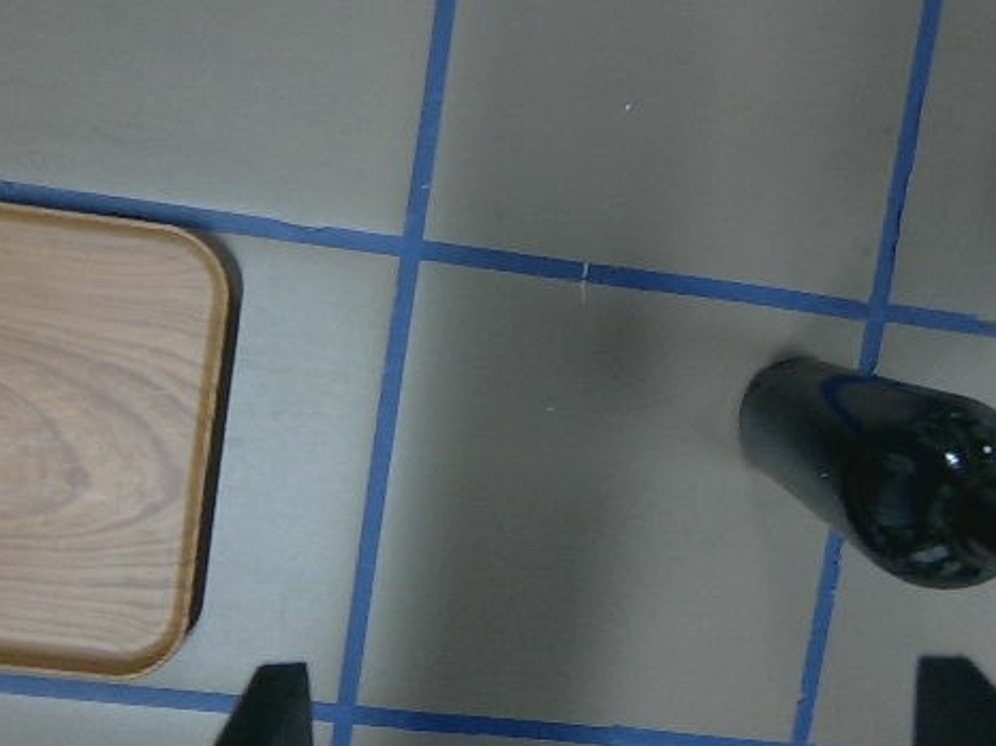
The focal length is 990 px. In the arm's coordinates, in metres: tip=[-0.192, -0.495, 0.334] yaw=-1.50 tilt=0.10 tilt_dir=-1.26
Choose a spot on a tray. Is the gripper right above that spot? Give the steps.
Tray: pixel (37, 355)
Going straight down, the gripper lands at: (492, 386)
Error right in the image ≈ -0.218 m
Error up in the image ≈ 0.020 m
Image right, in the arm's axes = (cos(yaw), sin(yaw)) = (cos(-1.50), sin(-1.50)) = (0.071, -0.997)
Image up, in the arm's axes = (-sin(yaw), cos(yaw)) = (0.997, 0.071)
Move = error right · image right + error up · image up = -0.218 · (0.071, -0.997) + 0.020 · (0.997, 0.071) = (0.004, 0.219) m
Goal = tip + move = (-0.192, -0.495) + (0.004, 0.219) = (-0.188, -0.276) m
Length of the move = √(0.004² + 0.219²) = 0.219 m
Lined up (within 0.02 m)? 0.219 ≥ 0.02, so no
